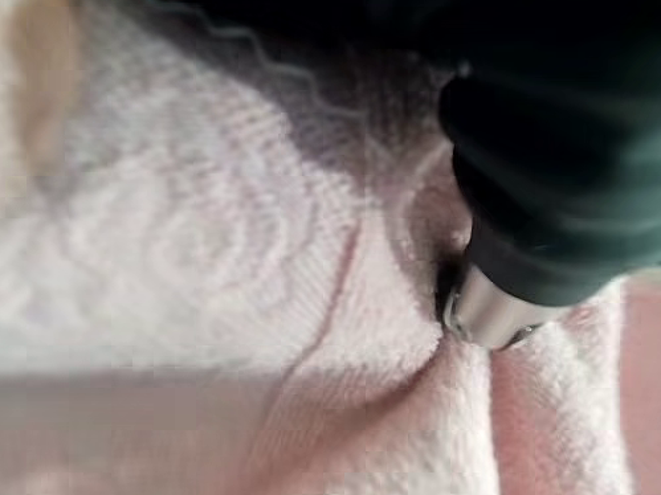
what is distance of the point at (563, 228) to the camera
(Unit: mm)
60 mm
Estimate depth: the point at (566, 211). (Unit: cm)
5.7 cm
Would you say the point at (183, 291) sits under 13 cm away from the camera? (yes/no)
yes
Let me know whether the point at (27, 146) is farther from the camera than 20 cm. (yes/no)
no
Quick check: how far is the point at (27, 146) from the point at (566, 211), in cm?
10.2 cm
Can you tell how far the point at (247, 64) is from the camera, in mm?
96 mm
